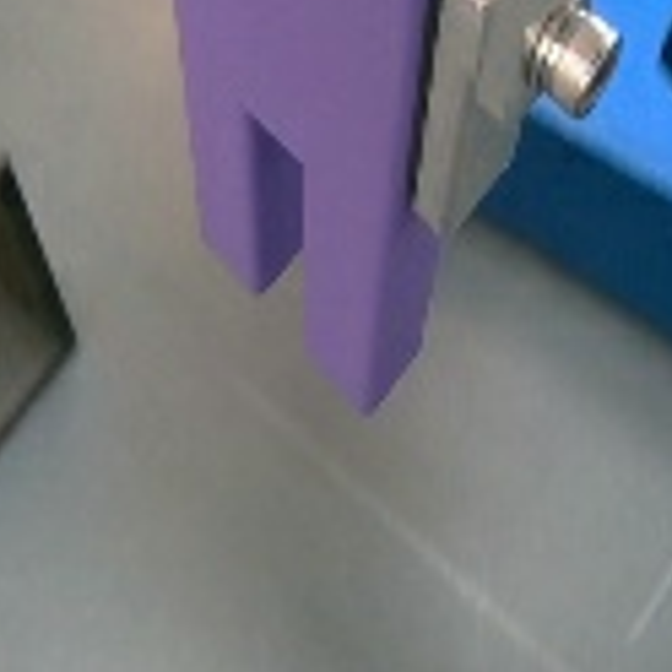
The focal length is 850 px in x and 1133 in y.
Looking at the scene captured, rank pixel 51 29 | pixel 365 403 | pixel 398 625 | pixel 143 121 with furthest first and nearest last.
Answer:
pixel 51 29 > pixel 143 121 > pixel 398 625 > pixel 365 403

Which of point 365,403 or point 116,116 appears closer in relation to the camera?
point 365,403

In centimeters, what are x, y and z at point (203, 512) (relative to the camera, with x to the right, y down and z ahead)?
(-4.1, 4.0, 26.4)

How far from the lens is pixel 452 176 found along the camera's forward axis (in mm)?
124

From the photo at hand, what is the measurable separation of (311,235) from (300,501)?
0.399ft

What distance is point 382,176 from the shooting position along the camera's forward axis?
131 mm

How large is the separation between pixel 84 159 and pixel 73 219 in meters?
0.021

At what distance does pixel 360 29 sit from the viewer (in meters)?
0.116

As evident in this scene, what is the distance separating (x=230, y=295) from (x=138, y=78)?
0.091 meters

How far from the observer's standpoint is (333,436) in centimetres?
27.3

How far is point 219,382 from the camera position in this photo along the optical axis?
0.281 metres

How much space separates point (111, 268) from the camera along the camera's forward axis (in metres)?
0.299

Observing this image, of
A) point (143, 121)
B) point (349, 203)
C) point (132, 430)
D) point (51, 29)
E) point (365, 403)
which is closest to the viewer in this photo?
point (349, 203)

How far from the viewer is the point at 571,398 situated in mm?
277

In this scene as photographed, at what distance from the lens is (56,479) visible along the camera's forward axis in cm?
26.9

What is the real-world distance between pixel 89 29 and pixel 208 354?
0.440 ft

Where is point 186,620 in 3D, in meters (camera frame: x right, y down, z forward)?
(-0.043, 0.061, 0.251)

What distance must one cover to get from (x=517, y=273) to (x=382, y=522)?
0.272 ft

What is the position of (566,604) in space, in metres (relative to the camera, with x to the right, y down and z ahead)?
(0.065, 0.057, 0.252)

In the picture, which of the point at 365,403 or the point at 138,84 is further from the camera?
the point at 138,84

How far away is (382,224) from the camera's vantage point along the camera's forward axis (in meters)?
0.138

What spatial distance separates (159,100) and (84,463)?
0.118 m

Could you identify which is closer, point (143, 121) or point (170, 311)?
point (170, 311)
